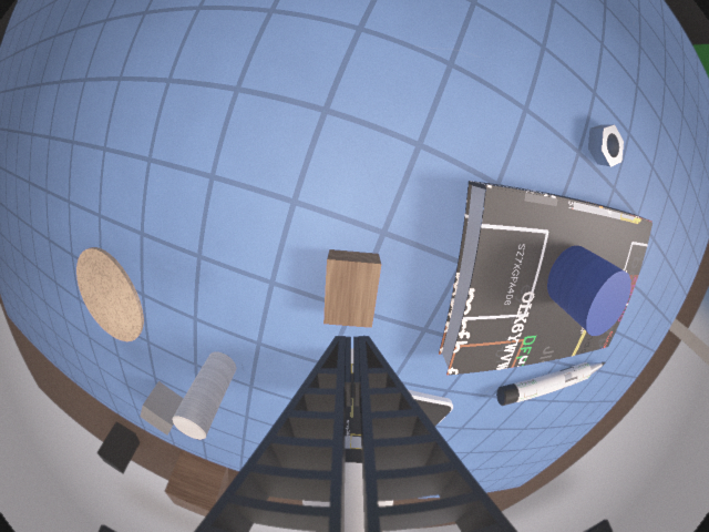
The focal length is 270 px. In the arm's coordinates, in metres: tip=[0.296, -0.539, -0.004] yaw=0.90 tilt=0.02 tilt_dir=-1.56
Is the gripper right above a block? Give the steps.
Block: at (351, 287)
Going straight down, the gripper lands at: (352, 290)
Gap right in the image ≈ 0.000 m
Gap up in the image ≈ 0.002 m
Image right, in the arm's axes = (cos(yaw), sin(yaw)) = (cos(0.90), sin(0.90)) = (0.622, 0.783)
Image up, in the arm's axes = (-sin(yaw), cos(yaw)) = (-0.783, 0.622)
Move = gap right × image right + gap up × image up = 0.000 × (0.622, 0.783) + 0.002 × (-0.783, 0.622) = (-0.002, 0.001) m
Goal = tip + move = (0.296, -0.539) + (-0.002, 0.001) = (0.294, -0.538) m
Length of the move = √((-0.002)² + 0.001²) = 0.002 m
Lined up (within 0.02 m)? 0.002 < 0.02, so yes
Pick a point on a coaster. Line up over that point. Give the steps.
Coaster: at (110, 294)
Going straight down, the gripper lands at: (352, 290)
Gap right in the image ≈ -0.200 m
Gap up in the image ≈ -0.016 m
Image right, in the arm's axes = (cos(yaw), sin(yaw)) = (cos(0.90), sin(0.90)) = (0.622, 0.783)
Image up, in the arm's axes = (-sin(yaw), cos(yaw)) = (-0.783, 0.622)
Move = gap right × image right + gap up × image up = -0.200 × (0.622, 0.783) + (-0.016) × (-0.783, 0.622) = (-0.112, -0.167) m
Goal = tip + move = (0.296, -0.539) + (-0.112, -0.167) = (0.184, -0.706) m
Length of the move = √((-0.112)² + (-0.167)²) = 0.201 m
Already lined up (within 0.02 m)? 0.201 ≥ 0.02, so no
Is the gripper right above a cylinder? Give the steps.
Cylinder: at (205, 396)
Going straight down, the gripper lands at: (352, 290)
Gap right in the image ≈ -0.093 m
Gap up in the image ≈ -0.064 m
Image right, in the arm's axes = (cos(yaw), sin(yaw)) = (cos(0.90), sin(0.90)) = (0.622, 0.783)
Image up, in the arm's axes = (-sin(yaw), cos(yaw)) = (-0.783, 0.622)
Move = gap right × image right + gap up × image up = -0.093 × (0.622, 0.783) + (-0.064) × (-0.783, 0.622) = (-0.008, -0.113) m
Goal = tip + move = (0.296, -0.539) + (-0.008, -0.113) = (0.288, -0.652) m
Length of the move = √((-0.008)² + (-0.113)²) = 0.113 m
Lined up (within 0.02 m)? 0.113 ≥ 0.02, so no
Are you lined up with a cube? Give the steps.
Cube: at (161, 408)
Going straight down, the gripper lands at: (352, 290)
Gap right in the image ≈ -0.178 m
Gap up in the image ≈ -0.125 m
Image right, in the arm's axes = (cos(yaw), sin(yaw)) = (cos(0.90), sin(0.90)) = (0.622, 0.783)
Image up, in the arm's axes = (-sin(yaw), cos(yaw)) = (-0.783, 0.622)
Move = gap right × image right + gap up × image up = -0.178 × (0.622, 0.783) + (-0.125) × (-0.783, 0.622) = (-0.013, -0.217) m
Goal = tip + move = (0.296, -0.539) + (-0.013, -0.217) = (0.283, -0.756) m
Length of the move = √((-0.013)² + (-0.217)²) = 0.217 m
Lined up (within 0.02 m)? 0.217 ≥ 0.02, so no
